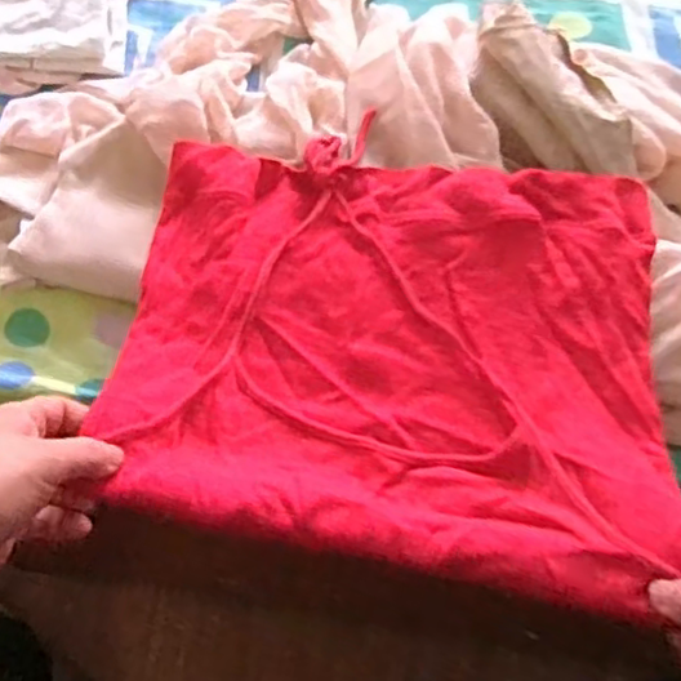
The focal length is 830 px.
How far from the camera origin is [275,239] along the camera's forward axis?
0.60m

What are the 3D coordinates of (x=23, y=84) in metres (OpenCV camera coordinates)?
(-0.286, -0.231, 0.697)

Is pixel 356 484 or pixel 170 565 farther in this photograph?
pixel 170 565

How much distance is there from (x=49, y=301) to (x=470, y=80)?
1.203ft

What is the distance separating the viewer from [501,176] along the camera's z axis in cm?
61.2

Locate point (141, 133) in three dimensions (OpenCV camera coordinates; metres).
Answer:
(-0.155, -0.161, 0.617)

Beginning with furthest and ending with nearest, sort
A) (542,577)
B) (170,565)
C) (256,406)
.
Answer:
1. (170,565)
2. (256,406)
3. (542,577)

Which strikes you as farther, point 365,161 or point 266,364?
point 365,161

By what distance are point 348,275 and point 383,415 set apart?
10.1 cm

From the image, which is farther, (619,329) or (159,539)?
(159,539)

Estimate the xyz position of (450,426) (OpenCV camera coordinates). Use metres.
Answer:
(0.066, 0.051, 0.564)

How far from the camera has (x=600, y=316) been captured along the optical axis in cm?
58.2

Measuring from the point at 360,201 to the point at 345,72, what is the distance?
5.73 inches

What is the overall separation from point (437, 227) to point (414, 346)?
91mm

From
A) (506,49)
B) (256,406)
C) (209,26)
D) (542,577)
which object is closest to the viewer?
(542,577)

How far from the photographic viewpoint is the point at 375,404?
1.876 feet

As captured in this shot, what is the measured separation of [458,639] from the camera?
935 millimetres

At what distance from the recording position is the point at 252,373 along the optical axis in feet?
1.85

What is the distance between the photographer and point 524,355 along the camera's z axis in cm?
58.1

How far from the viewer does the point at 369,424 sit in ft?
1.86

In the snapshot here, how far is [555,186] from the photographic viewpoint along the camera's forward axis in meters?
0.62

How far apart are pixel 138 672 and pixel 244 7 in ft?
2.23

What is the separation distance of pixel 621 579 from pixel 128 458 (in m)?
0.28
